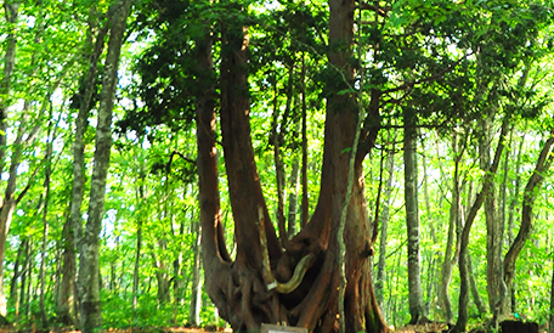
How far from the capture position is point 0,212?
632 inches

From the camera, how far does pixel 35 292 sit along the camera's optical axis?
34.9 m

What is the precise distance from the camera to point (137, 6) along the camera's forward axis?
436 inches

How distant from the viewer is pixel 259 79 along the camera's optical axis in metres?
13.7

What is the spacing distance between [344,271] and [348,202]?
65.5 inches

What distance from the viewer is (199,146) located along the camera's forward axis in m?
13.2

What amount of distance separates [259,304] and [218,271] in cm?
151

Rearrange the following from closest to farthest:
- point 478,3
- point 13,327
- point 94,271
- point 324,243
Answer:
point 478,3
point 94,271
point 324,243
point 13,327

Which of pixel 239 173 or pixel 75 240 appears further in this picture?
pixel 239 173

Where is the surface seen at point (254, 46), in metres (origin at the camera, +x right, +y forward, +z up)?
(-0.44, 12.59, 2.38)

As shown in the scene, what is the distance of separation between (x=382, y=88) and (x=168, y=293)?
61.3 feet

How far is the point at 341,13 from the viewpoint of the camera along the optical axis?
12345 millimetres

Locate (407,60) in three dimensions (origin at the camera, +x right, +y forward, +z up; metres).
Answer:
(2.25, 10.69, 1.83)

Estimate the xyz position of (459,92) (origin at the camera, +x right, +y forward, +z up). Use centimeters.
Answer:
(325, 1101, 131)

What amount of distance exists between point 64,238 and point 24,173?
8.69 m

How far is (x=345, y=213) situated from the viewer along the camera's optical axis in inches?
434

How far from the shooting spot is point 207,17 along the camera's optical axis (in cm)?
1040

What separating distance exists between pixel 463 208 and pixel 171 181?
378 inches

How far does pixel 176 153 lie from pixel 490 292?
7.86m

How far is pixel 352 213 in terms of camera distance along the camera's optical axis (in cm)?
1192

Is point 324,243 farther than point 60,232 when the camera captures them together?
No

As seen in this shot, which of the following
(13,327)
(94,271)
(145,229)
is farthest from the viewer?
(145,229)

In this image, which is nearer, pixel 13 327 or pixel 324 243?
pixel 324 243
